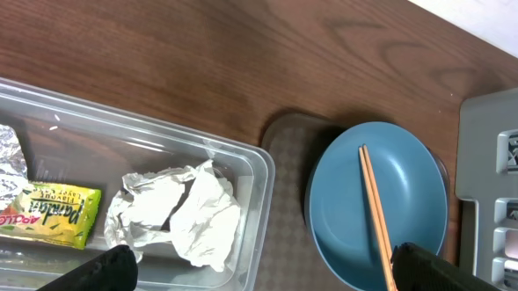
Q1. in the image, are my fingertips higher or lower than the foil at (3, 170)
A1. lower

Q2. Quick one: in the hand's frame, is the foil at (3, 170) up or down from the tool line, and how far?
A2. down by 4.6 cm

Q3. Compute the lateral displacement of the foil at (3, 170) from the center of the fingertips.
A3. left by 22.7 cm

